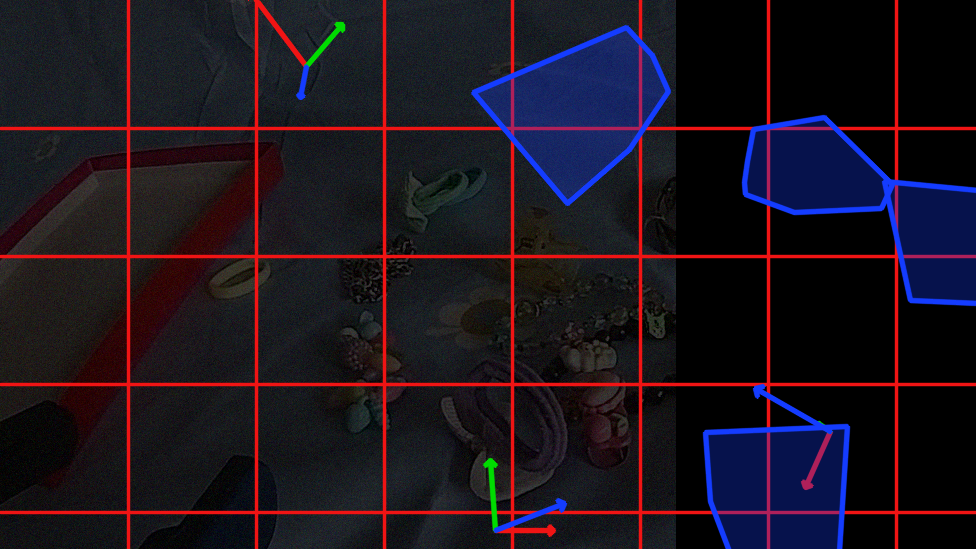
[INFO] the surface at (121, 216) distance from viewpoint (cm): 48.6
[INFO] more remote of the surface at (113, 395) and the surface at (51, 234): surface at (51, 234)
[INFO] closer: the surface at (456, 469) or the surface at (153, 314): surface at (456, 469)
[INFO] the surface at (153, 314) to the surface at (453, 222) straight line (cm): 17.6
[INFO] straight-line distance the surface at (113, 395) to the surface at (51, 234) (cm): 25.0
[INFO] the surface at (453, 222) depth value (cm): 35.0
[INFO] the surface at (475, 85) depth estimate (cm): 49.2
